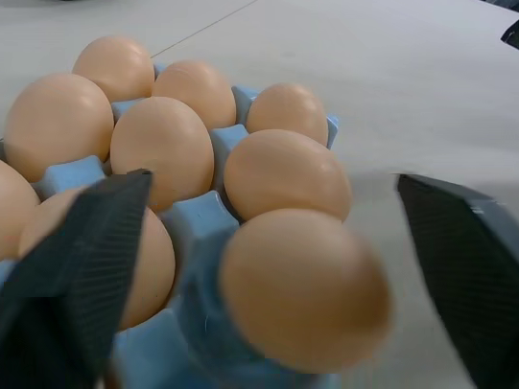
Is the breadth of the tan-orange egg at (303, 284) smaller than 80 millimetres?

yes

The tan-orange egg at (303, 284) — depth (mm)?

83 millimetres

